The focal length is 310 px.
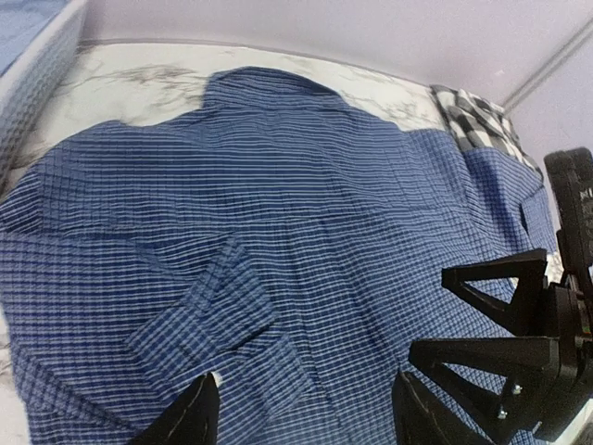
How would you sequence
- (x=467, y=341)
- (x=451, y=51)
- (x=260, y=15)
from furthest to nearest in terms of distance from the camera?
(x=451, y=51)
(x=260, y=15)
(x=467, y=341)

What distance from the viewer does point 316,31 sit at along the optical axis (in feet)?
1.36

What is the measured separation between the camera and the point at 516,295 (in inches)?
7.14

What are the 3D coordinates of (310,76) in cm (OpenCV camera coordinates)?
(1.2, -21.5, 40.6)

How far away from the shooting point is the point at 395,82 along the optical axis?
48.4cm

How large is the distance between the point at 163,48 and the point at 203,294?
0.33 metres

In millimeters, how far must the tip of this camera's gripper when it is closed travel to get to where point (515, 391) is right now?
108

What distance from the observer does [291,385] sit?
221 millimetres

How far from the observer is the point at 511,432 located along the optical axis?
113 millimetres

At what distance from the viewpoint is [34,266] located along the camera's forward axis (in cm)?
17.1

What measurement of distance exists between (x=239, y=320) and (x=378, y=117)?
0.31 m

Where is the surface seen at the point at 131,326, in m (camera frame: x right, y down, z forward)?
(-0.120, 0.068, 0.189)

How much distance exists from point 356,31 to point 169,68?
29.1 cm

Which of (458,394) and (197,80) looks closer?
(458,394)

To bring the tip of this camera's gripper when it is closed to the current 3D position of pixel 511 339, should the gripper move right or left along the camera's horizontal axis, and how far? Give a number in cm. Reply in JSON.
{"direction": "right", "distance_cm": 10.0}

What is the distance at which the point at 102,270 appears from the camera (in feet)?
0.64

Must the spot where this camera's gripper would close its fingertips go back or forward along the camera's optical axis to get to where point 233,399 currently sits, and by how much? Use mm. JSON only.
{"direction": "forward", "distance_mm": 101}

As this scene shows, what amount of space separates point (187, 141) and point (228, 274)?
5.34 inches

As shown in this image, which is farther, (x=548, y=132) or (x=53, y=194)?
(x=548, y=132)

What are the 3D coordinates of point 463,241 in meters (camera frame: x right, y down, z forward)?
(0.210, 0.017, 0.370)

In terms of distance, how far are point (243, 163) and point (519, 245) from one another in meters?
0.41

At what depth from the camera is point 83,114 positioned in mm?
261

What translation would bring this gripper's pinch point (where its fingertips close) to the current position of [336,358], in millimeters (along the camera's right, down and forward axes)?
(28, 55, 153)

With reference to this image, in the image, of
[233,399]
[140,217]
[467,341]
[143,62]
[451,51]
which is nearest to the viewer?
[467,341]

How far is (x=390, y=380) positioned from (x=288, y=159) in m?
0.23

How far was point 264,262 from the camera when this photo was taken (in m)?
0.26
